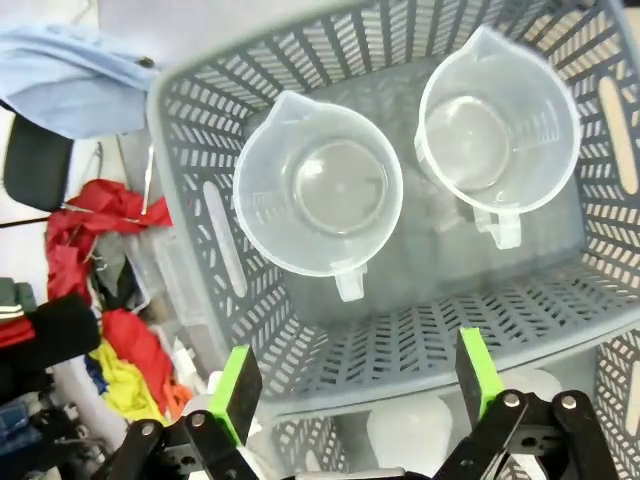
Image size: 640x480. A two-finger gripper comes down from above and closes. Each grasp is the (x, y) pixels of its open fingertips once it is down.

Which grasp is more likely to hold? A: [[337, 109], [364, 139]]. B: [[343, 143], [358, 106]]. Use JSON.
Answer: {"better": "B", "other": "too_narrow"}

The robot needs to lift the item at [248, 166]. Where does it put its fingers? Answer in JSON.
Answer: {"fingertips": [[232, 142], [305, 169]]}

